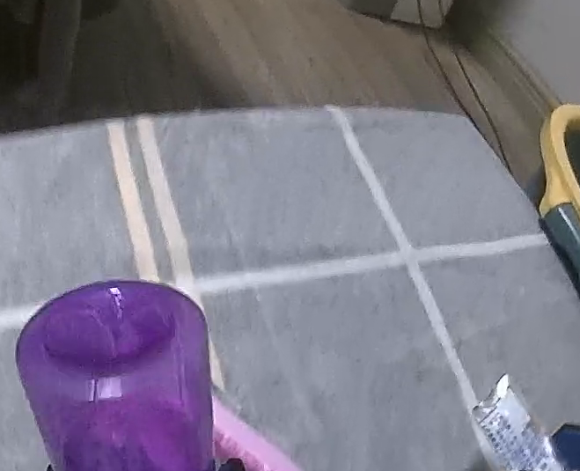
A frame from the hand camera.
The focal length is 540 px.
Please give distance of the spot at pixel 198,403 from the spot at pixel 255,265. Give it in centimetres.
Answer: Approx. 15 centimetres.
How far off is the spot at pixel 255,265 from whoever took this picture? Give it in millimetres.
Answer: Approx. 241 millimetres.
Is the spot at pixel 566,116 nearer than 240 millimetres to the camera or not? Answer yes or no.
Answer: No.
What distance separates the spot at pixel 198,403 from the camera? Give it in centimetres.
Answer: Approx. 10 centimetres.
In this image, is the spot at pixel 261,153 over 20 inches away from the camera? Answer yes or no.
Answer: No.
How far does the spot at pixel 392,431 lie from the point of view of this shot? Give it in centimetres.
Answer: Approx. 21 centimetres.
